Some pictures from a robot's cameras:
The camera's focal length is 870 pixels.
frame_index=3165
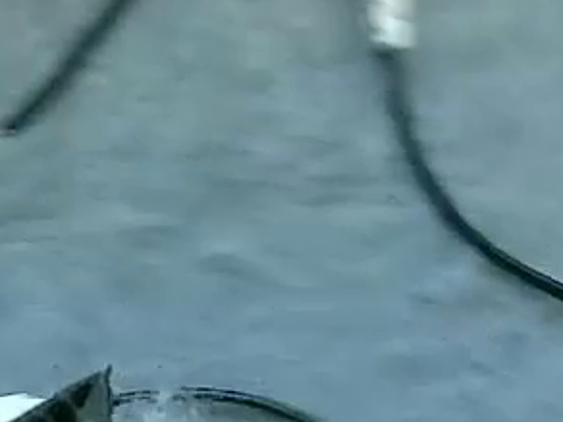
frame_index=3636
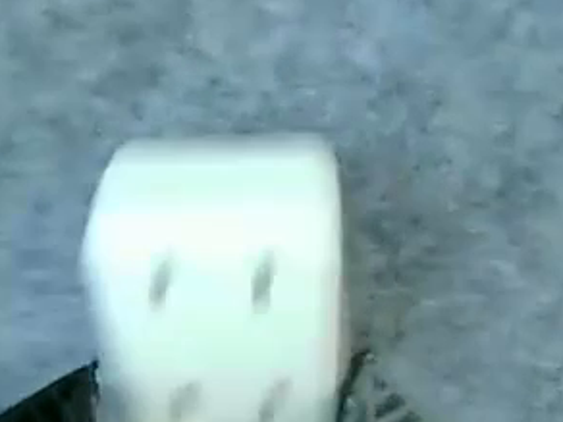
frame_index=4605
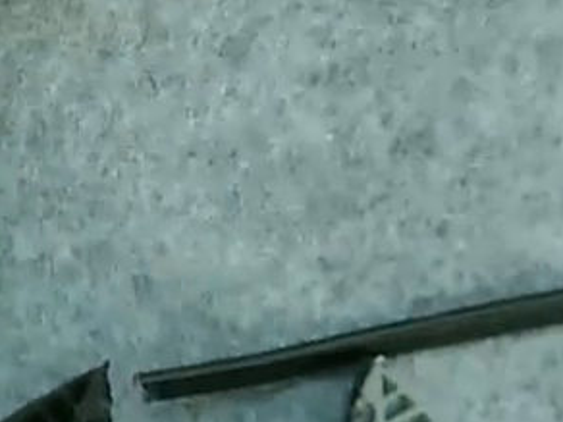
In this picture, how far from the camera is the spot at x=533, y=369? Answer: 133 millimetres.
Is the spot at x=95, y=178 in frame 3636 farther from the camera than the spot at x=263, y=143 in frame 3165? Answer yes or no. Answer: No.
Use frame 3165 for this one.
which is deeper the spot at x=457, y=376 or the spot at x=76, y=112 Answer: The spot at x=76, y=112.
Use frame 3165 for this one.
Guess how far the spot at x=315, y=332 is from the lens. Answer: 231 millimetres.
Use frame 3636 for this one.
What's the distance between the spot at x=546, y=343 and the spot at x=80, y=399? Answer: 75 millimetres.
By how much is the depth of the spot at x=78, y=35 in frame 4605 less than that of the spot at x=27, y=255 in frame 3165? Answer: 95 millimetres.
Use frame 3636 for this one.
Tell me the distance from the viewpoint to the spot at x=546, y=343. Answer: 146 millimetres.
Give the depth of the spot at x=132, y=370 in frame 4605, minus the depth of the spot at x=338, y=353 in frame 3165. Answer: -88 millimetres.
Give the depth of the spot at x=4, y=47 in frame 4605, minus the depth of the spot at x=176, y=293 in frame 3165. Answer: -84 millimetres.
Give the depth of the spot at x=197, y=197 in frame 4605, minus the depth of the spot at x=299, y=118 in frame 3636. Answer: 25 millimetres.
